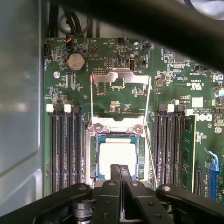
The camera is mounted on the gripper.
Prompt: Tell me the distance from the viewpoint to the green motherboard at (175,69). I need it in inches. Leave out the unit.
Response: 8.7

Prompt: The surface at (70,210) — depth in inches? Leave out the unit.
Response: 3.8

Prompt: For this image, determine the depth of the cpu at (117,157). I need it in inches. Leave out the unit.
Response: 8.5

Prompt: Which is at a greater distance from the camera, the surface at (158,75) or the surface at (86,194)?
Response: surface at (158,75)

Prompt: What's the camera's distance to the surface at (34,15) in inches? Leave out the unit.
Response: 7.7

